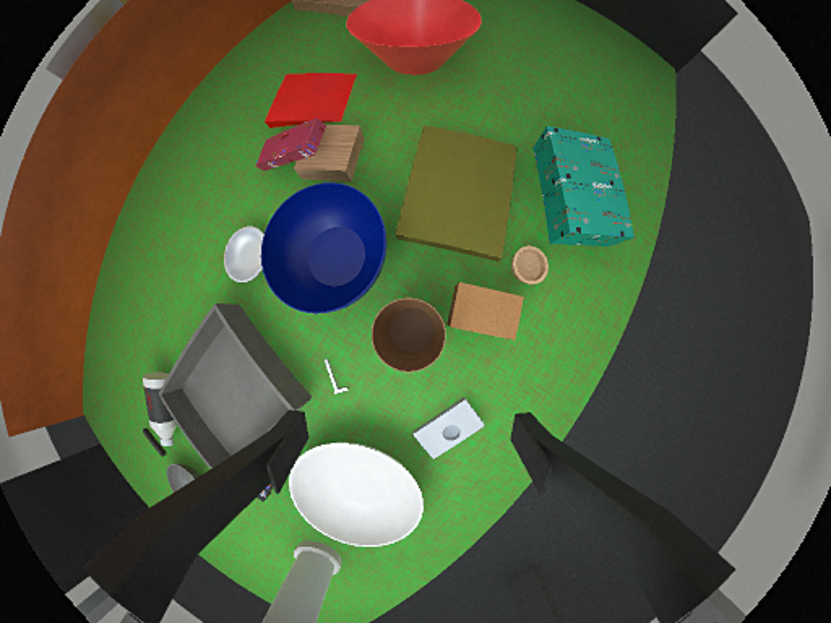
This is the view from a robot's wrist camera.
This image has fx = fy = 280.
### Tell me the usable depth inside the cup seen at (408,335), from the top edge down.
3.3 inches

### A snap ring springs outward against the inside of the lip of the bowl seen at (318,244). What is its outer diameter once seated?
5.9 inches

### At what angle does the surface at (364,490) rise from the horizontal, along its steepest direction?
0 deg

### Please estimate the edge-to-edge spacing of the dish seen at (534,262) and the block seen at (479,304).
0.9 inches

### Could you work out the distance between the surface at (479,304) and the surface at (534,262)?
4.4 inches

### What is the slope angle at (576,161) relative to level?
0 deg

